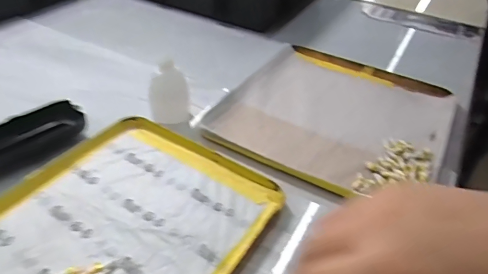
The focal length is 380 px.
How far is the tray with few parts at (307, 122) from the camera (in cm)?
44.2
